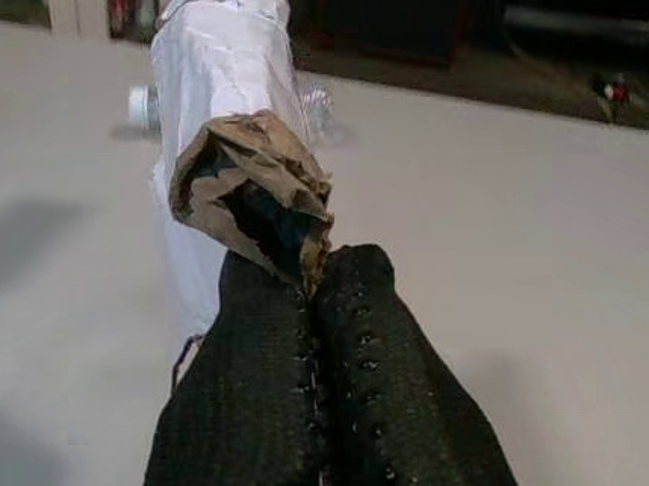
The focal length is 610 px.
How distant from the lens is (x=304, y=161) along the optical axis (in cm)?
8.5

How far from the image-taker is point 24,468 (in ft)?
0.714

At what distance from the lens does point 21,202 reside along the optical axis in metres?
0.351

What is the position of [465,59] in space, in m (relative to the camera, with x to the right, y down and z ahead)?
(0.207, -0.273, 0.929)

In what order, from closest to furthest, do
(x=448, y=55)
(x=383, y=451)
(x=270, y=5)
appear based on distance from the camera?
(x=383, y=451) < (x=270, y=5) < (x=448, y=55)

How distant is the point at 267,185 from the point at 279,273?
1.2cm

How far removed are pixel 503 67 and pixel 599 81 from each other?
0.131m

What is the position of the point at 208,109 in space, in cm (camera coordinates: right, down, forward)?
(-1.9, -2.1, 9.6)

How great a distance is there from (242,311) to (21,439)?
199 millimetres

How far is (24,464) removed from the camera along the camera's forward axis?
0.219 m

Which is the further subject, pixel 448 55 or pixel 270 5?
pixel 448 55

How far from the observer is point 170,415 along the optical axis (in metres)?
0.063

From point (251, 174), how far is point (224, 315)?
2.0 cm

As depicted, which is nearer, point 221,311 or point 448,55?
point 221,311

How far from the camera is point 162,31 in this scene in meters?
0.137

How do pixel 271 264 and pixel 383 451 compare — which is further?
pixel 271 264

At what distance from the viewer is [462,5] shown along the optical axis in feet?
2.826

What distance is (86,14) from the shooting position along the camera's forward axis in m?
1.007

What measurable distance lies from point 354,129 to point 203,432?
1.417 feet

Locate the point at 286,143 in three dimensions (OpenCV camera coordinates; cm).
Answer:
(-0.5, -1.4, 8.6)

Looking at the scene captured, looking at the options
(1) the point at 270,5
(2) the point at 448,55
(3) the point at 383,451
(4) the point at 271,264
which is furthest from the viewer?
(2) the point at 448,55

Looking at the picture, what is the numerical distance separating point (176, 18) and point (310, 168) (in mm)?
67

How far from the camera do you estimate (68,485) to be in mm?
214
